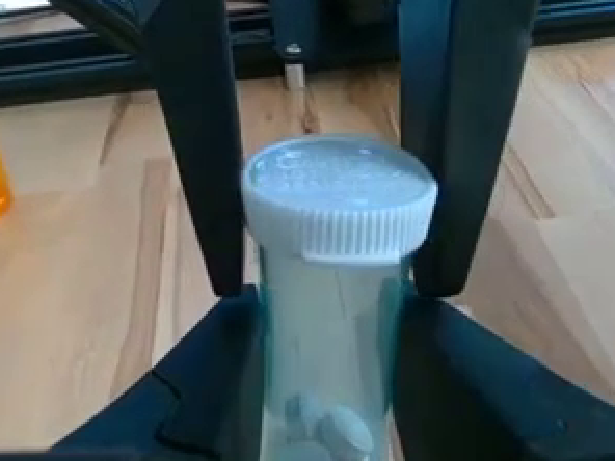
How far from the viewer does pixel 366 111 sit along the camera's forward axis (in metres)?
0.403

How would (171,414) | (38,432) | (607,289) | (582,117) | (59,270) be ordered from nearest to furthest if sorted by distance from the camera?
(171,414)
(38,432)
(607,289)
(59,270)
(582,117)

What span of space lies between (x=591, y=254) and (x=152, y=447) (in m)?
0.279

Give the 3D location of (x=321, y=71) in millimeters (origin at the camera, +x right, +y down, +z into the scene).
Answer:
(8, -105, 442)

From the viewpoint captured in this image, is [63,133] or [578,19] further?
[578,19]

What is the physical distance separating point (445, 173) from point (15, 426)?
8.45 inches

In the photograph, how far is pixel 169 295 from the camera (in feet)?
0.973

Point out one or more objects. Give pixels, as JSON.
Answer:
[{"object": "pale clear medicine bottle", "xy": [318, 383]}]

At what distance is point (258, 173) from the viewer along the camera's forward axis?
0.095 metres

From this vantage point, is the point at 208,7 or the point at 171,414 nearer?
the point at 171,414

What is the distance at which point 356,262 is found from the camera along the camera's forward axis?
89mm

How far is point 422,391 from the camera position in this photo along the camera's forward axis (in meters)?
0.085

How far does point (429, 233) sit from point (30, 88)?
0.396m

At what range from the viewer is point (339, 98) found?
1.364 ft

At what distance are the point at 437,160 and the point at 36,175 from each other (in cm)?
32.5

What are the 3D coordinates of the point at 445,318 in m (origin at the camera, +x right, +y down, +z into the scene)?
(0.018, 0.012, 0.092)

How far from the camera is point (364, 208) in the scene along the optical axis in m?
0.086

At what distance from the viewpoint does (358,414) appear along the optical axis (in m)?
0.100
